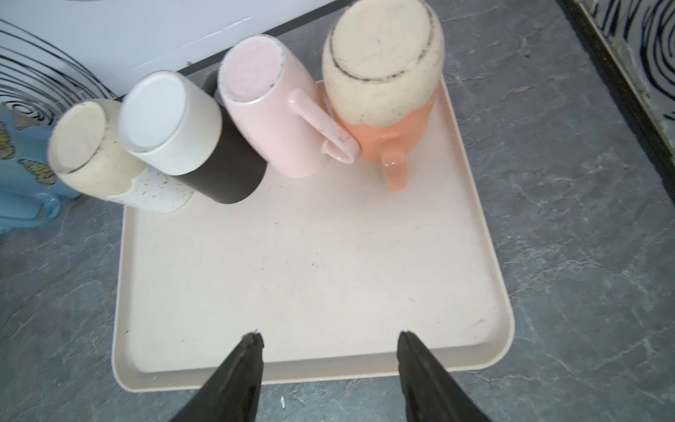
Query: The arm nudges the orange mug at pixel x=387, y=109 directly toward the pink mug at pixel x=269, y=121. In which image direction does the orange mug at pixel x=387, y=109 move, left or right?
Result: Left
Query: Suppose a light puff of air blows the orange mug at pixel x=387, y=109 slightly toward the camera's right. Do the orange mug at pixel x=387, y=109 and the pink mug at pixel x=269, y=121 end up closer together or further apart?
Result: Further apart
